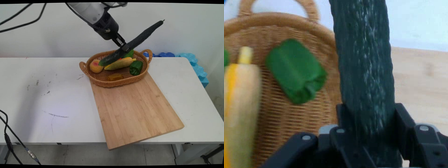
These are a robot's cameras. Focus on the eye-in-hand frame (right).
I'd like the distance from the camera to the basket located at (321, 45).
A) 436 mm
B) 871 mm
A
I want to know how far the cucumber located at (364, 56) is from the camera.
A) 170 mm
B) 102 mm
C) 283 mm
A
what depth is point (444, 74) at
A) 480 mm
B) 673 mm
A
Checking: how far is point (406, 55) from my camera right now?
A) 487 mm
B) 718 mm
A
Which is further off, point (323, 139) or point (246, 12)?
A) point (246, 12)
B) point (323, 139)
A
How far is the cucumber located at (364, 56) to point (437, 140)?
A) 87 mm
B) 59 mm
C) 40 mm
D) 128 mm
B
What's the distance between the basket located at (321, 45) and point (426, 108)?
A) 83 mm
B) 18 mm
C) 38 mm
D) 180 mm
D
